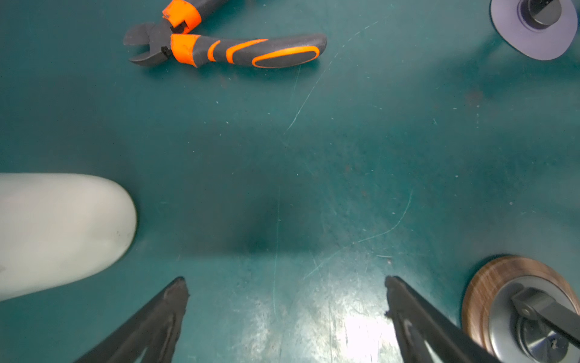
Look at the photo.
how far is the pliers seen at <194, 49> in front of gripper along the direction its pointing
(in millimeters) 115 mm from the fingertips.
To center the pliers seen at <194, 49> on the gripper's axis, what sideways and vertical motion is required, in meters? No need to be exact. The gripper should go 0.07 m left and 0.10 m up.
